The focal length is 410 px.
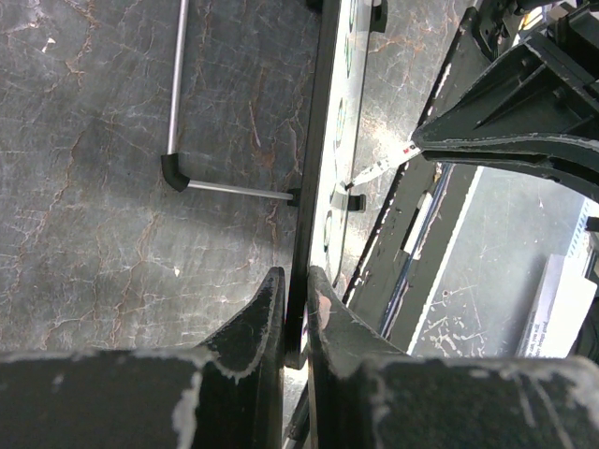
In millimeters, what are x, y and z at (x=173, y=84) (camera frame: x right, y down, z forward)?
(-80, -89, 258)

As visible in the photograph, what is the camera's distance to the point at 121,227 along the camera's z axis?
0.819 feet

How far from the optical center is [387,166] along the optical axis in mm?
392

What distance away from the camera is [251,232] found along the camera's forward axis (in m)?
0.307

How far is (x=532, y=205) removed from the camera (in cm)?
59.5

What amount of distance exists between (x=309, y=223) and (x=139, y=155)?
0.164 m

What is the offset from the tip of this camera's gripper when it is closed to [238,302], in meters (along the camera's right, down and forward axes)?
(-0.045, 0.040, 0.159)

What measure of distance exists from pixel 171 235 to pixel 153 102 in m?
0.085

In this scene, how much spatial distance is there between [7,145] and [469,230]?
0.462 meters

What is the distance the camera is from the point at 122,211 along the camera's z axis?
249 millimetres

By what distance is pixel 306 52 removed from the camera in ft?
1.041

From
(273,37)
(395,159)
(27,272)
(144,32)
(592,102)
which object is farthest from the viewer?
(395,159)

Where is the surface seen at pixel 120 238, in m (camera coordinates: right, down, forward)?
(-0.111, 0.009, 0.250)

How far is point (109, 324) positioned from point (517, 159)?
26.5 cm

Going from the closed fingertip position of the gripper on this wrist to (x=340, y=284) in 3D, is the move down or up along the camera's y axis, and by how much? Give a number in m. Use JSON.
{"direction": "down", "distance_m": 0.037}

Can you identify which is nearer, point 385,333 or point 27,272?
point 27,272

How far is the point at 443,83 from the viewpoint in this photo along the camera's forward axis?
43.1cm

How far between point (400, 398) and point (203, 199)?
26.2cm

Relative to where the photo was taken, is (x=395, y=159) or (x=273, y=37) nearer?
(x=273, y=37)

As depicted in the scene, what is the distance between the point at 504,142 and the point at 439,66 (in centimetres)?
23.6

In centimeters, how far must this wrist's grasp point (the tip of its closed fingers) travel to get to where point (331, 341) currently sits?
6.9

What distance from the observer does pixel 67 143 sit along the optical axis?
226 millimetres

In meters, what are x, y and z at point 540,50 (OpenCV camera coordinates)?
(0.129, -0.094, 0.215)

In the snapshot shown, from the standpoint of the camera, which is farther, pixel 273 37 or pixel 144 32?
pixel 273 37

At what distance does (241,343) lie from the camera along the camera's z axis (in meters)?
0.080

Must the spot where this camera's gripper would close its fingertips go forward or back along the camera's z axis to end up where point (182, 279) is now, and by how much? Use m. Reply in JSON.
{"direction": "forward", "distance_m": 0.129}

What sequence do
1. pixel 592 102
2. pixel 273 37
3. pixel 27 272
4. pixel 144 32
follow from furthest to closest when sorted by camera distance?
1. pixel 273 37
2. pixel 144 32
3. pixel 27 272
4. pixel 592 102
